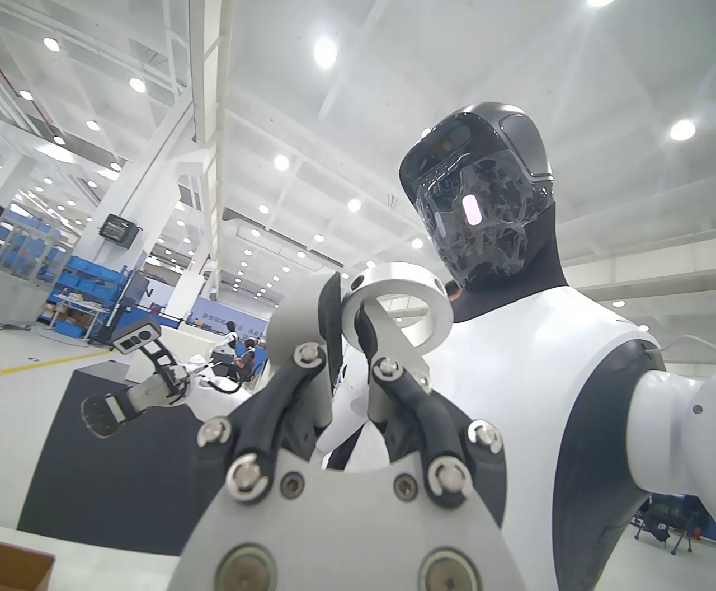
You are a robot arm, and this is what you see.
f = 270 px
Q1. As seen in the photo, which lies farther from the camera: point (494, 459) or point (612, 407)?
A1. Point (612, 407)

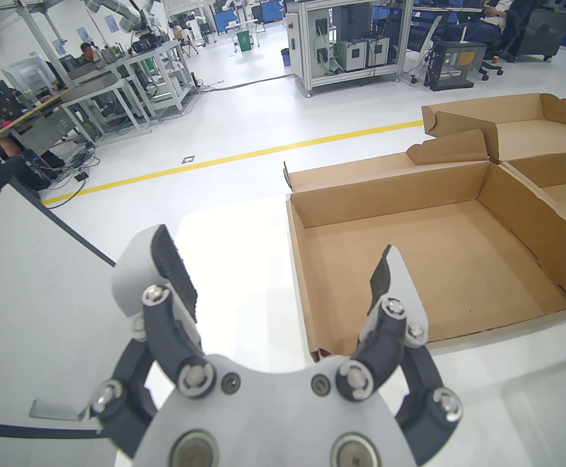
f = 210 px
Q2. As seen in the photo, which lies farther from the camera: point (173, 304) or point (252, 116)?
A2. Point (252, 116)

